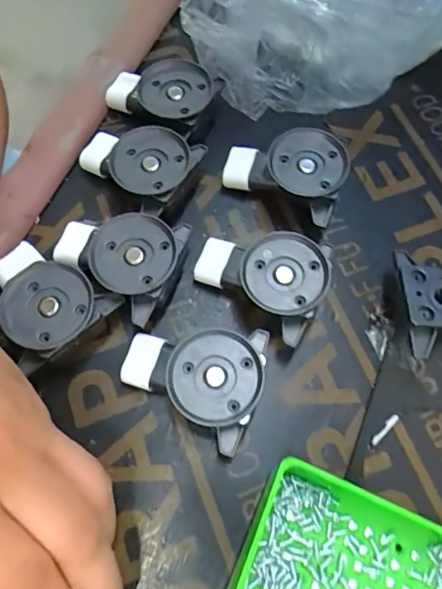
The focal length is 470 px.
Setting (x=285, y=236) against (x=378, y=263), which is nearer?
(x=285, y=236)

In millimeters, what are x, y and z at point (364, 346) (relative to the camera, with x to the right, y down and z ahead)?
(75, 27, 244)

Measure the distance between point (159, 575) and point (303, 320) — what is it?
13.0cm

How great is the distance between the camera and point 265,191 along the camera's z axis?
0.858 feet

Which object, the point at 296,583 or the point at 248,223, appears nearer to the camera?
the point at 296,583

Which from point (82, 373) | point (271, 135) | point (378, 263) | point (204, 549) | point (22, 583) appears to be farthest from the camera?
point (271, 135)

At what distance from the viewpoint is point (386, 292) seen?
25.1cm

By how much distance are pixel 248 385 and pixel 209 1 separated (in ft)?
0.785

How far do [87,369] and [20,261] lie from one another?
6.6 cm

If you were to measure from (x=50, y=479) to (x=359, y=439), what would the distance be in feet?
0.465

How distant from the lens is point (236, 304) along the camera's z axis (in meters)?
0.250

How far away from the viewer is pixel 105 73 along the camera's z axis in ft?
0.962

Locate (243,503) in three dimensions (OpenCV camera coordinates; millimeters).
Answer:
(11, 96, 215)

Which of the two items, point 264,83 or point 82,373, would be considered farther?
point 264,83

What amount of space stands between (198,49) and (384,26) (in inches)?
4.50

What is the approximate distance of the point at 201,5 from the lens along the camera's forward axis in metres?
0.301

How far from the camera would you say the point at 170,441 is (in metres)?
0.223

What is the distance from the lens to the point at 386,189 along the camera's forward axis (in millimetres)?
275

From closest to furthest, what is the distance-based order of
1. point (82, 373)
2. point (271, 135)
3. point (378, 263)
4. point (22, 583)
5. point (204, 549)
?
1. point (22, 583)
2. point (204, 549)
3. point (82, 373)
4. point (378, 263)
5. point (271, 135)

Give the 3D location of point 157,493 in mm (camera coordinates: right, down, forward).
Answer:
(-29, 92, 215)

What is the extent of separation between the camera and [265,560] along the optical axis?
0.630 feet

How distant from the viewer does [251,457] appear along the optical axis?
22.0 centimetres

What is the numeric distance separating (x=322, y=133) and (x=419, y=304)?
10.5 centimetres
